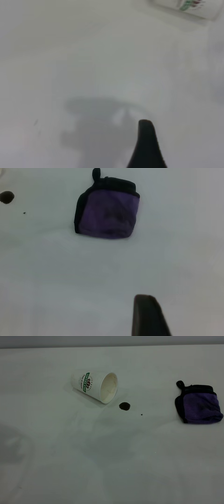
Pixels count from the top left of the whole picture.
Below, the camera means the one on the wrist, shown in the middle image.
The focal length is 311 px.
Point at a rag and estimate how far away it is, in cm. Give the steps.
Location: (107, 210)
Endpoints: (78, 199), (137, 209)
Size in pixels = sqrt((137 - 78)**2 + (209 - 199)**2) = 60 px
Real size ~ 11.2 cm
Distance = focal length * real size / size in pixels = 311 * 11.2 / 60 = 58.1 cm
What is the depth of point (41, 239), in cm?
55.4
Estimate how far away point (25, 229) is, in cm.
56.9
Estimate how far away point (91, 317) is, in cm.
47.4
